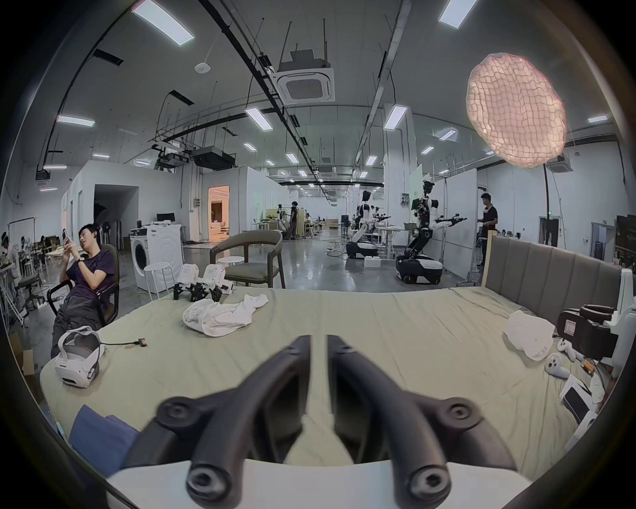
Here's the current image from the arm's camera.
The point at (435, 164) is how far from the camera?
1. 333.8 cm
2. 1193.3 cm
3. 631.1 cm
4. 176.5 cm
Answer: 3
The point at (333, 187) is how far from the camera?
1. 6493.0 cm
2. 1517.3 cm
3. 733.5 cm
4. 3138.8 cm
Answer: 3
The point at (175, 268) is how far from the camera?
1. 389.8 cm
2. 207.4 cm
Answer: 2
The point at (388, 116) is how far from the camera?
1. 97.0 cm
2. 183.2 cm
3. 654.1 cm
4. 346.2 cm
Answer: 4
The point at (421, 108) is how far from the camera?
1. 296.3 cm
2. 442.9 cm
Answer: 2
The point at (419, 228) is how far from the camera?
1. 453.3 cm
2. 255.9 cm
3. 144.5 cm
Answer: 2
